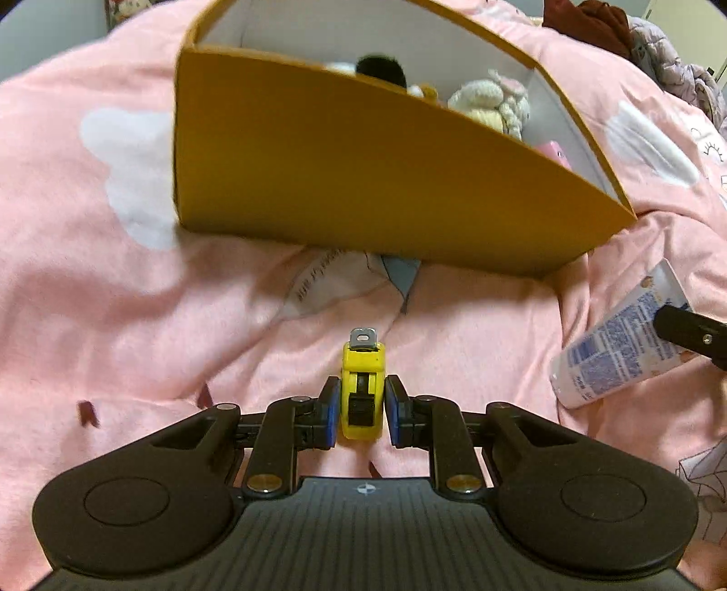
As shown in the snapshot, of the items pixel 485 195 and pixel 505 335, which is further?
pixel 505 335

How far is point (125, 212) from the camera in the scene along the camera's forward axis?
0.424ft

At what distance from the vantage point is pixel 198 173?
132mm

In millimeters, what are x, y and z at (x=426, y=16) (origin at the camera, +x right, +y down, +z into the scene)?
(56, -263, 225)

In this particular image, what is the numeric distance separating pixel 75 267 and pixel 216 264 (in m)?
0.07

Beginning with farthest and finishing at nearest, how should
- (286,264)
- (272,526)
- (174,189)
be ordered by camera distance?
(286,264)
(174,189)
(272,526)

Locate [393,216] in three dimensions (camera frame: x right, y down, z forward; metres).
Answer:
(0.015, -0.048, 0.183)

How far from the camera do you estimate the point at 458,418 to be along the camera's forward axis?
0.292 ft

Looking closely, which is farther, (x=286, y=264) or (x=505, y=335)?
(x=505, y=335)

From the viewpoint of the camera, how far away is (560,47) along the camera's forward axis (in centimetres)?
30.5

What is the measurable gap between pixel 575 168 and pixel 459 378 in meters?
0.21

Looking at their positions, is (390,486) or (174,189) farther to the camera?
(174,189)

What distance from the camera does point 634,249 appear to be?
0.21 meters

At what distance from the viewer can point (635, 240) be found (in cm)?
21.8

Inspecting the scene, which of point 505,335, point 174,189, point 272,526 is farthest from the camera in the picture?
point 505,335

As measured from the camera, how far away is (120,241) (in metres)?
0.12

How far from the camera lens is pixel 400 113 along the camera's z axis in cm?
11.8

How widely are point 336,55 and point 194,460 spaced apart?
0.34 m

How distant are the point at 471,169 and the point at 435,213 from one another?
0.128 ft

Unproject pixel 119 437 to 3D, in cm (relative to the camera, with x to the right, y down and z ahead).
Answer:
(-8.8, 4.7, 9.1)

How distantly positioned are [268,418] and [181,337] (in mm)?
77

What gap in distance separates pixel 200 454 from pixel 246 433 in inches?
0.93

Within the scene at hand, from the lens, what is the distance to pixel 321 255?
0.20m
